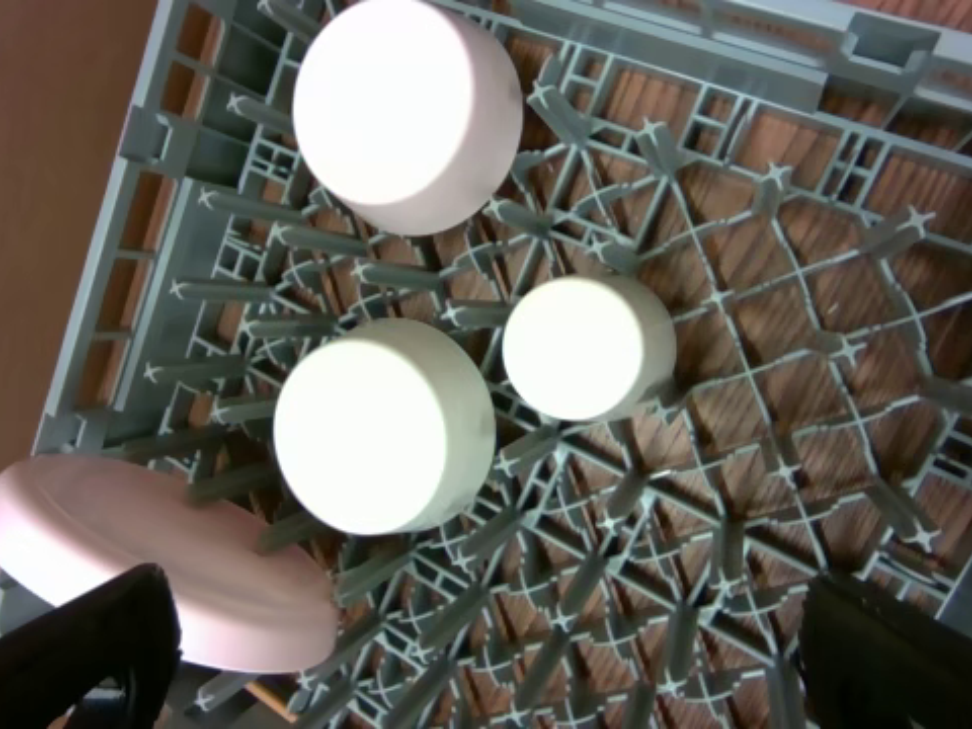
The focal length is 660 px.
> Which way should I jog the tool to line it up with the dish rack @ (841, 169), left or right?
right
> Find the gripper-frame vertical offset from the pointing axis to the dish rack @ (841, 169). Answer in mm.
up: 24
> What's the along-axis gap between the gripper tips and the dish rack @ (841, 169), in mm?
262
